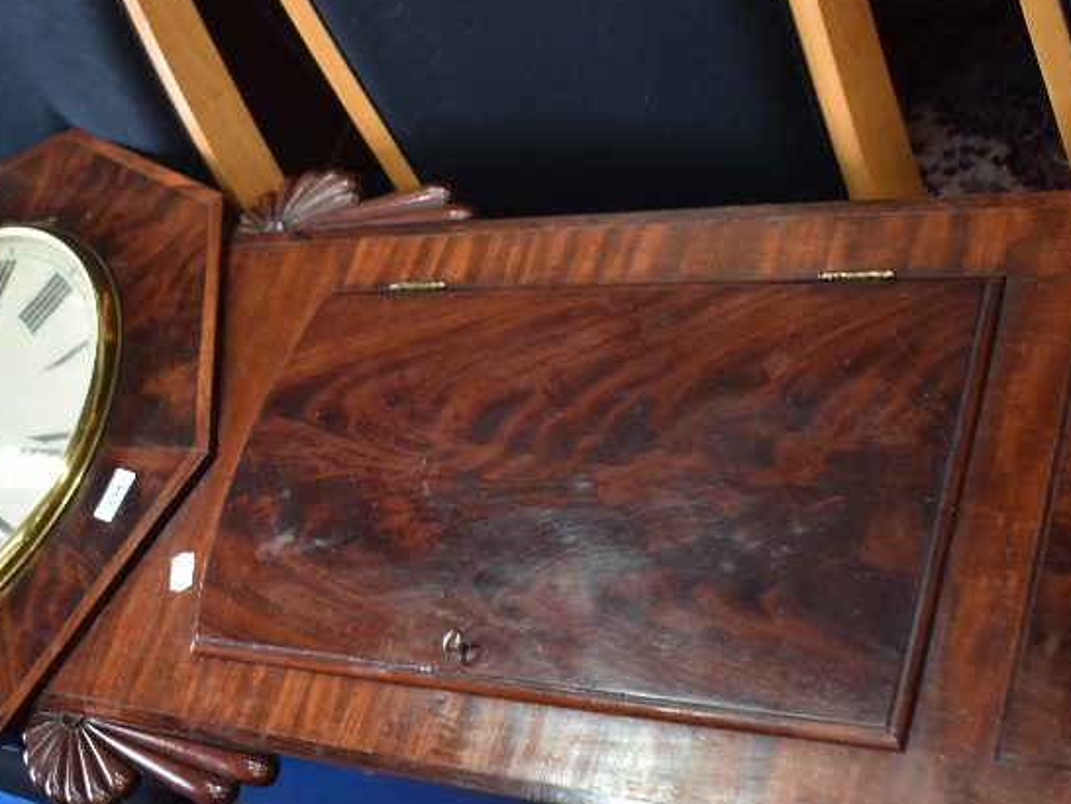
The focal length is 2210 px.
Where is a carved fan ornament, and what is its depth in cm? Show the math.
Location: (122, 759)
Edges: (24, 753), (275, 777)
Size in the image = sqrt((275 - 24)**2 + (777 - 753)**2) = 252 px
Actual size ~ 14.8 cm
Depth = focal length * actual size / size in the image = 2210 * 14.8 / 252 = 129.8 cm
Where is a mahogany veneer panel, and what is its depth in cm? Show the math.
Location: (609, 499)
Edges: (226, 516), (956, 475)
Size in the image = sqrt((956 - 226)**2 + (516 - 475)**2) = 731 px
Actual size ~ 39.9 cm
Depth = focal length * actual size / size in the image = 2210 * 39.9 / 731 = 120.6 cm
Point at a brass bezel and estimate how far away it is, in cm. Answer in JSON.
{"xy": [24, 532], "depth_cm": 140.7}
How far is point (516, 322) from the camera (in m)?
1.31
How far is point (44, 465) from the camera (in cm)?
142.8
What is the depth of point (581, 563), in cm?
118.8
